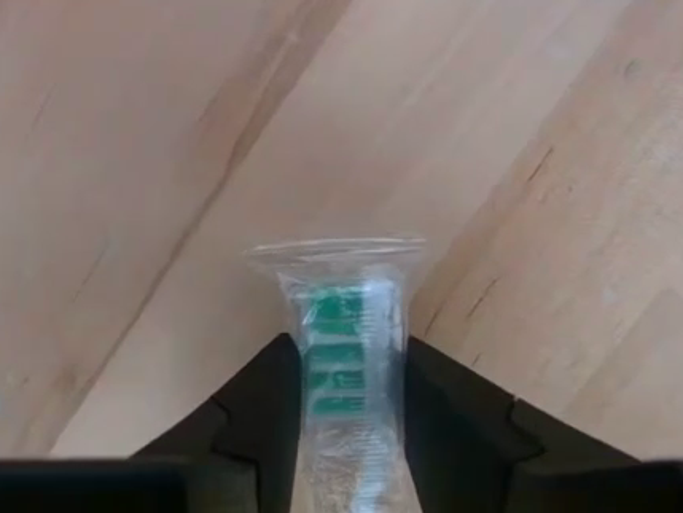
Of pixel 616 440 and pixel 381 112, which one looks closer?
pixel 381 112

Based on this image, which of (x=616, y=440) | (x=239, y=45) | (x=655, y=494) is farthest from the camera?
(x=616, y=440)

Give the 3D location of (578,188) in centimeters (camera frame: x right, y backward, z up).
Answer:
(5.1, -11.6, 1.5)

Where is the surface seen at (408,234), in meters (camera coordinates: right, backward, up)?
(0.014, -0.112, 0.004)

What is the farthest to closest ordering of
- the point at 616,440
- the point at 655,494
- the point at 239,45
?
the point at 616,440 → the point at 239,45 → the point at 655,494

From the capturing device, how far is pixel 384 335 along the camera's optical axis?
0.359ft

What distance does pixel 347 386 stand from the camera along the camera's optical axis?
0.111 metres

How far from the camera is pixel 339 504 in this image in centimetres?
11.8

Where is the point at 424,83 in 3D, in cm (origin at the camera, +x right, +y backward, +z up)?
(1.6, -10.7, 3.5)

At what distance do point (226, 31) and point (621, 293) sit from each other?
4.08 inches

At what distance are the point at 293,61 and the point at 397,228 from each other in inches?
1.57

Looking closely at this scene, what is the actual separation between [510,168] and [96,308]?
0.092 m

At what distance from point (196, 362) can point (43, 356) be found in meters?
0.032

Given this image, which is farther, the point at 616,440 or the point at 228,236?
the point at 616,440

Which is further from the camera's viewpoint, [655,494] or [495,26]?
[495,26]

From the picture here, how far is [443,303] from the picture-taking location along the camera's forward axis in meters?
0.116

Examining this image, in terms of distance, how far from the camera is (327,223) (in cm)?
10.9

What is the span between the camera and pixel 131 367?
0.107 metres

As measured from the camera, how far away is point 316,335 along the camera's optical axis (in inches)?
4.27

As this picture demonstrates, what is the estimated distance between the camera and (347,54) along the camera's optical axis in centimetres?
10.3

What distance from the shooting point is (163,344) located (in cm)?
10.7

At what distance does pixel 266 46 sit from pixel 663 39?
0.270ft
